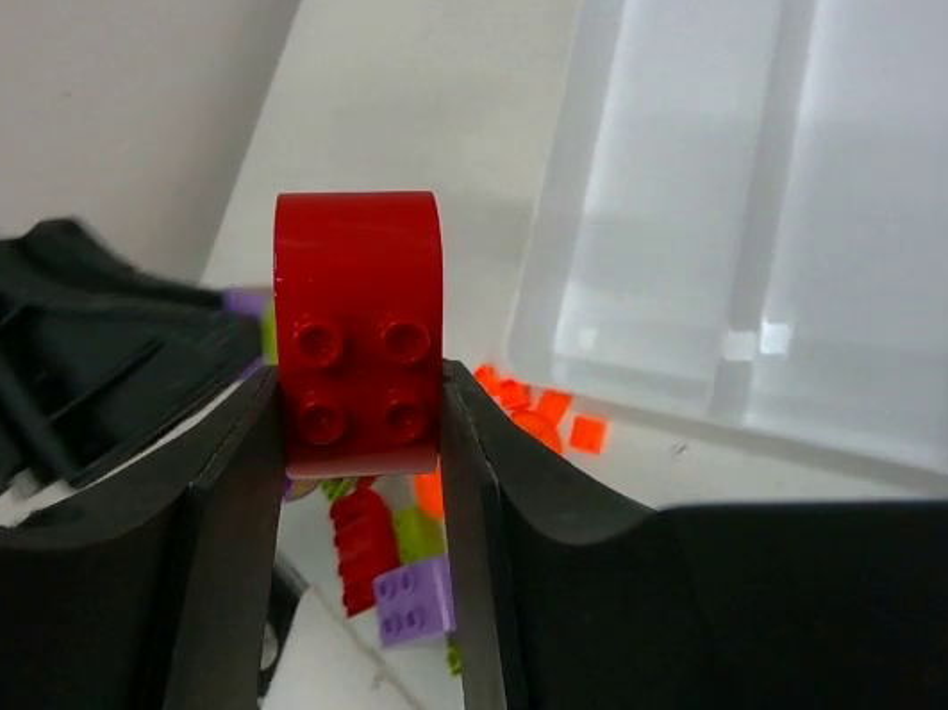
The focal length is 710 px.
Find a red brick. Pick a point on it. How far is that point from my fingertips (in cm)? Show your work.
Where the fingertips would meet: pixel (364, 378), depth ~ 14.9 cm
Red brick: pixel (357, 321), depth ~ 13.3 cm
Ahead = object depth - fingertip depth = 13.3 - 14.9 = -1.6 cm
Right of the fingertips ~ -0.1 cm
Down from the fingertips ~ -1.3 cm
Straight-line distance = sqrt(ahead**2 + right**2 + down**2) = sqrt((-1.6)**2 + (-0.1)**2 + (-1.3)**2) = 2.1 cm
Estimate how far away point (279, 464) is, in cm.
12.9
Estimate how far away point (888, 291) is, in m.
0.26
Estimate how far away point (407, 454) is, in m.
0.14
